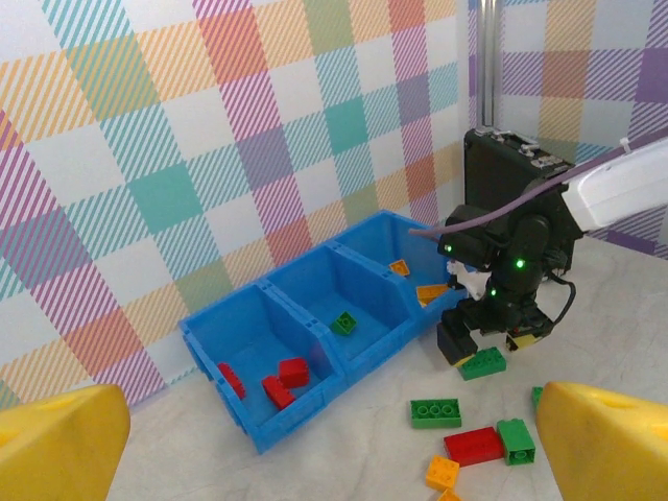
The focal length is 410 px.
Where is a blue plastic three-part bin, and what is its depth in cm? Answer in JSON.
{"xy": [277, 318], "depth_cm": 69.3}
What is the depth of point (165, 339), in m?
0.696
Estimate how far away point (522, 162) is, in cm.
68.3
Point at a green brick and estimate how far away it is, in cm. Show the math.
Position in the image: (428, 412)
Opposite edges: (412, 414), (460, 413)
Size in pixels = √((460 - 412)² + (414 - 413)²) = 48 px
True size ≈ 6.3 cm
Distance from the camera = focal length × true size / size in pixels = 410 × 6.3 / 48 = 53.8 cm
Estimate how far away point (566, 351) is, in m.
0.607
